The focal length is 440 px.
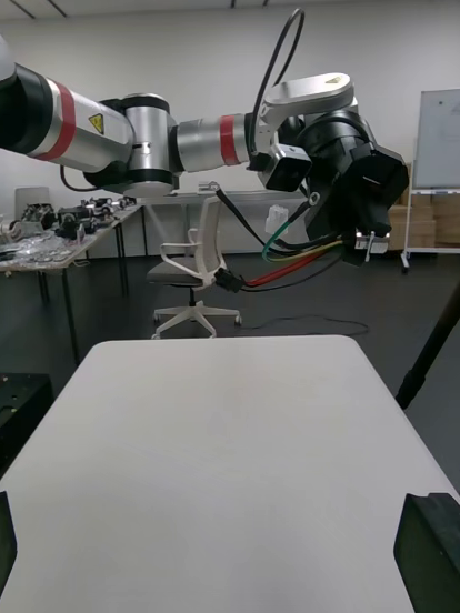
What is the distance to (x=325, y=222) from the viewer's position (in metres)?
0.461

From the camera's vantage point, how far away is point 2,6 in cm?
379.1

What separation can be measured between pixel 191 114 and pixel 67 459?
13.848 ft

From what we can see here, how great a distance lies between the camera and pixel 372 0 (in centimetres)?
409.9

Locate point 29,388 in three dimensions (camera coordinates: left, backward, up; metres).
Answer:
(0.942, -2.015, -0.384)

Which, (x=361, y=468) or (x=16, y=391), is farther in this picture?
(x=16, y=391)

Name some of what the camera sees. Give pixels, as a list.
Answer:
- wires (288, 258)

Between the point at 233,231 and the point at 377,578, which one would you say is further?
the point at 233,231

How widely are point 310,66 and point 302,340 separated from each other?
154.64 inches

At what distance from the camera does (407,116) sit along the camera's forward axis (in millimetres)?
4341

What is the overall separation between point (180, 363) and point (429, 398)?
5.421 feet

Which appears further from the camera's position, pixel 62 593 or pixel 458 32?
pixel 458 32

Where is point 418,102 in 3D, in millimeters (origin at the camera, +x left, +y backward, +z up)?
(-1859, -4310, 2018)

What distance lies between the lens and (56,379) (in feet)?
7.669

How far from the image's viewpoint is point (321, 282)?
3.941 m

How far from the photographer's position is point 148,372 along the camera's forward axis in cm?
105.1

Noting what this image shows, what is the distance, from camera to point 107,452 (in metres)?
0.770

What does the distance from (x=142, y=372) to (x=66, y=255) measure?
1515mm
